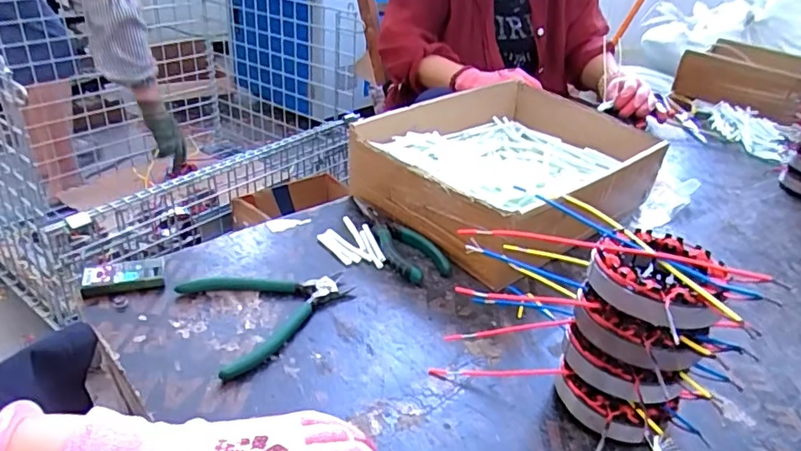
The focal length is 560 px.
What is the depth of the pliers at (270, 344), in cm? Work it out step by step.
Opposite edges: (175, 291), (350, 291)
Physical size parallel to the image plane: about 15.5 cm
Size in the image = 350 - 175 = 175 px
Distance from the camera = focal length * physical size / size in the image = 560 * 15.5 / 175 = 49.6 cm
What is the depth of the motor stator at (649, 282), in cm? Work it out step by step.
Opposite edges: (594, 291), (717, 310)
Physical size parallel to the image plane: about 8.4 cm
Size in the image = sqrt((717 - 594)^2 + (310 - 291)^2) = 124 px
Distance from the camera = focal length * physical size / size in the image = 560 * 8.4 / 124 = 37.9 cm
